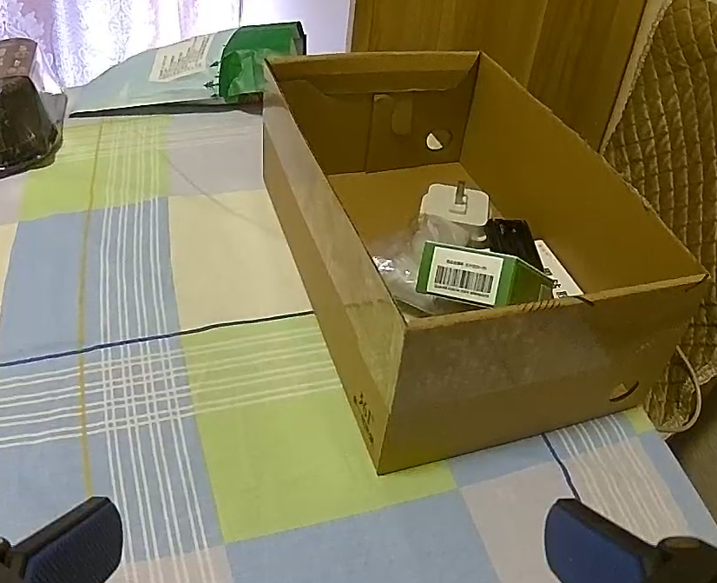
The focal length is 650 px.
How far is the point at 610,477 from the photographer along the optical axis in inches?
15.63

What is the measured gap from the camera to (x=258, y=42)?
2.267 feet

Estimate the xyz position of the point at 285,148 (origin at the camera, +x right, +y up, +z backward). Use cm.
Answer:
(-5.5, 11.0, -48.5)

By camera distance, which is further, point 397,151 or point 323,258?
point 397,151

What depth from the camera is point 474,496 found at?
38.0 cm

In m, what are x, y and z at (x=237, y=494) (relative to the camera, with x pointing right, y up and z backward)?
(-0.072, -0.120, -0.366)

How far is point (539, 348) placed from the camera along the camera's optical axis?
0.35 meters

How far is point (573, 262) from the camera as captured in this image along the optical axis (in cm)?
50.1

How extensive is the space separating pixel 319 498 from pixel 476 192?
0.32 meters

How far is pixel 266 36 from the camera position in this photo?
2.288ft

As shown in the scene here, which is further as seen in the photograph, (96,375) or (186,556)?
(96,375)

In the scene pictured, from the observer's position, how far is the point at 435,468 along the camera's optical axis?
0.39m

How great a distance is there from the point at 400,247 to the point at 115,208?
0.871ft

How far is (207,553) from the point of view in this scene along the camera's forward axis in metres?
0.33

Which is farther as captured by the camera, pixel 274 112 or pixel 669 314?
pixel 274 112

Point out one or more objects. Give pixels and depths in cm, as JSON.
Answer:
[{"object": "open cardboard box", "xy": [525, 383], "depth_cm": 36.8}, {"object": "dark plastic container", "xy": [4, 121], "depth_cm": 56.6}, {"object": "checked tablecloth", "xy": [4, 313], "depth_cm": 45.3}, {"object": "barcode", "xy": [471, 277], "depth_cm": 35.3}, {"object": "white plug adapter", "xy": [457, 202], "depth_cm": 55.3}, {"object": "green bag", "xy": [209, 64], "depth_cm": 68.5}]

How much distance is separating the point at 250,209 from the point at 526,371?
0.31 metres

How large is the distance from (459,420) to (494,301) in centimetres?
7.5
